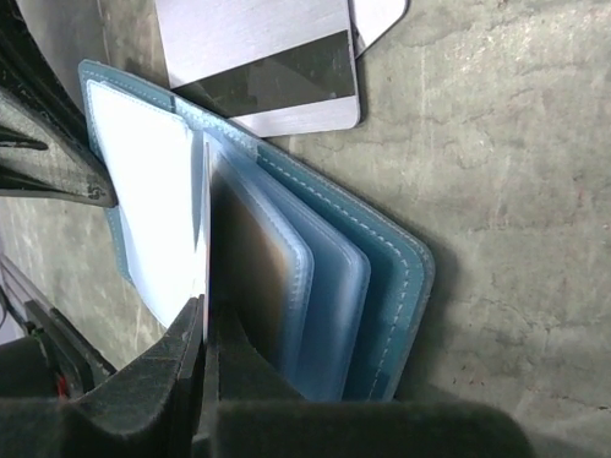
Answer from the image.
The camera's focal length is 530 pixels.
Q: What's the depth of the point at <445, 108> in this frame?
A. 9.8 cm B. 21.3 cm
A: A.
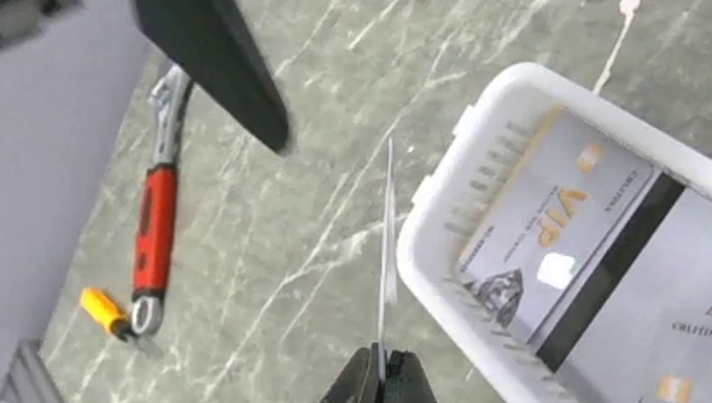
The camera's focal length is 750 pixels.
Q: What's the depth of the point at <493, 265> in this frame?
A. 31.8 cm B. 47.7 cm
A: A.
